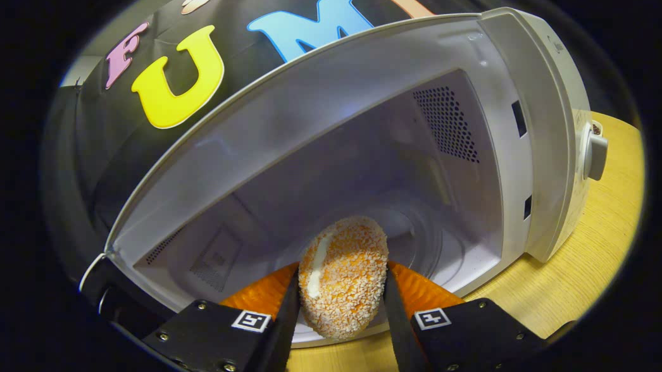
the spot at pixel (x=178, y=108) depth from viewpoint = 384 mm.
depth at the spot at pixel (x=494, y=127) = 74 mm.
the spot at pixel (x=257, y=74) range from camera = 400 mm.
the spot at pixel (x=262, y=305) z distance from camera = 81 mm.
